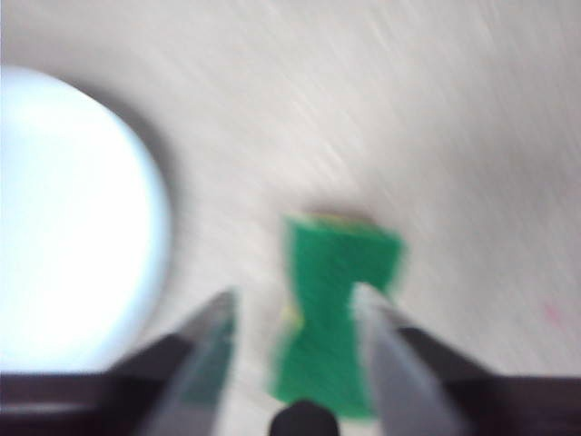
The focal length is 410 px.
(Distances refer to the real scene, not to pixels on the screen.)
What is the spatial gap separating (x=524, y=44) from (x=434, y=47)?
59 mm

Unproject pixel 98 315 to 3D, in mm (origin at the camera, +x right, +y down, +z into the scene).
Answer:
(-125, 62, 258)

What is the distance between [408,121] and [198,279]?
17.1 cm

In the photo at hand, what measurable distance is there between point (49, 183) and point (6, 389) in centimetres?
25.4

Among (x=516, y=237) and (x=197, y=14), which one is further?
(x=197, y=14)

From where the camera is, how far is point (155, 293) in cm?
26.1

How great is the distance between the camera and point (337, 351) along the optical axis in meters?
0.22

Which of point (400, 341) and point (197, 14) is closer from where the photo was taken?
point (400, 341)

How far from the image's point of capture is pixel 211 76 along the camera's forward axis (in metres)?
0.28

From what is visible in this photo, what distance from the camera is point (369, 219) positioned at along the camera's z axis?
0.26 meters

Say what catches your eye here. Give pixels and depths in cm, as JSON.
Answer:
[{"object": "plate", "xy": [73, 218], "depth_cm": 26.6}, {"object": "cloth", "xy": [337, 309], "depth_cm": 22.3}]

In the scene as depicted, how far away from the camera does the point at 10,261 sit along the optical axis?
0.865 ft

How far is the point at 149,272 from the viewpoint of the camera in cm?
26.4

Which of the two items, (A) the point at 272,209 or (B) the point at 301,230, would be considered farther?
(A) the point at 272,209

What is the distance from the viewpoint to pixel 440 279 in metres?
0.25

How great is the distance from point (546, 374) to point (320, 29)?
0.853ft

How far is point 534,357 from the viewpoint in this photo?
0.789 feet

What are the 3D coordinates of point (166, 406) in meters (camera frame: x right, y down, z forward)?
(-0.024, 0.035, 0.075)
